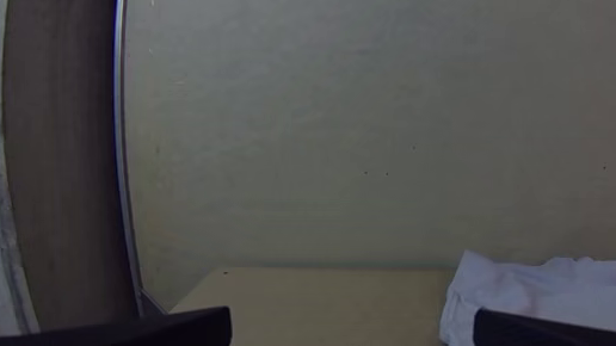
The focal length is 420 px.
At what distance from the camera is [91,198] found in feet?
1.955

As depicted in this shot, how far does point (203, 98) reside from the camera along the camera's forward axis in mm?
583

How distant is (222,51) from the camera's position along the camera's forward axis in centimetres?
56.9

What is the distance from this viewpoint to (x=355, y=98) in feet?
1.811

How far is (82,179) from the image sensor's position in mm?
578

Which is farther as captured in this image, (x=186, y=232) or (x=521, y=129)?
(x=186, y=232)

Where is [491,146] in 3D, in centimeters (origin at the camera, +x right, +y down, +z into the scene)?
(24.9, -4.1, 52.8)

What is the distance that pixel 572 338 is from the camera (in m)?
0.058

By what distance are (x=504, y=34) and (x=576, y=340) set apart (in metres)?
0.548

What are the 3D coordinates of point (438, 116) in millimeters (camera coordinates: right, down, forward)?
(174, -79, 536)

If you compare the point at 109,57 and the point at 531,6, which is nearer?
the point at 531,6

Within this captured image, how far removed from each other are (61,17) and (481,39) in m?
0.603

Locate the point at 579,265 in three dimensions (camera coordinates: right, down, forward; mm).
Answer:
(369, 121, 466)

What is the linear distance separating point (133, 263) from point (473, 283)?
20.92 inches

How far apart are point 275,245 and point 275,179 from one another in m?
0.098

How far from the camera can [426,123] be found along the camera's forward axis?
21.26 inches

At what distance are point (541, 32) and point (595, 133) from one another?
0.166 meters

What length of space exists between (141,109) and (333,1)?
326 mm

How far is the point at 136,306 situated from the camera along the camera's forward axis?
69.1cm

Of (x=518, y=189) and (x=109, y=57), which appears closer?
(x=518, y=189)

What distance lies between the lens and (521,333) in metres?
0.075
